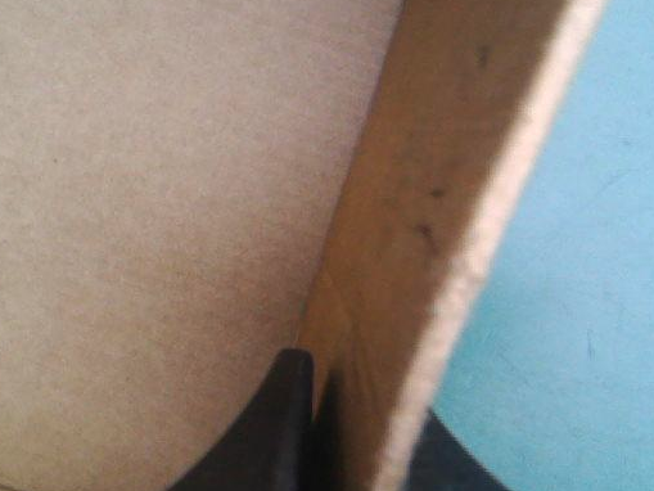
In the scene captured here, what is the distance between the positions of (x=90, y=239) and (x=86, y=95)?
39mm

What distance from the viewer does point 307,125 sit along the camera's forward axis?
0.170 m

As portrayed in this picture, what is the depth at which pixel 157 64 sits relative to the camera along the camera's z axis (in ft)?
0.551

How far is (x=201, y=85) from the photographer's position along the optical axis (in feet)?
0.554

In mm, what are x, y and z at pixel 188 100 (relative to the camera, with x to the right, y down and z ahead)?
(-37, -39, 169)

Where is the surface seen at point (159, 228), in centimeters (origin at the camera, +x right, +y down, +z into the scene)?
(-4.6, -0.5, 17.4)

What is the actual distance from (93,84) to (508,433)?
147 millimetres

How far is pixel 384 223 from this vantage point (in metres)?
0.110

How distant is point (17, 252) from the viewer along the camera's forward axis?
176mm

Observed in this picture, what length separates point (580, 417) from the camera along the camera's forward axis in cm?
17.6

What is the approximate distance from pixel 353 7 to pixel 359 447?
120 mm

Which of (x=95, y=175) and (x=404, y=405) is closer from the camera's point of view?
(x=404, y=405)

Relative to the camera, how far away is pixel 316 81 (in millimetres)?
168

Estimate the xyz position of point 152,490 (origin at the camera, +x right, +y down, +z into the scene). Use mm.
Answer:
(-49, 69, 182)

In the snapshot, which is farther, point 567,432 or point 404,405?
point 567,432

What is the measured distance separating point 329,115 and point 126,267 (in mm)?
69

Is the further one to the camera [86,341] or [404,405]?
[86,341]

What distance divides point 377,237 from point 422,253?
28 millimetres

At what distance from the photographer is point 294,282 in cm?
17.3

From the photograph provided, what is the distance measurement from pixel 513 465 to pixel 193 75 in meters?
0.138

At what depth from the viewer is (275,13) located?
167mm
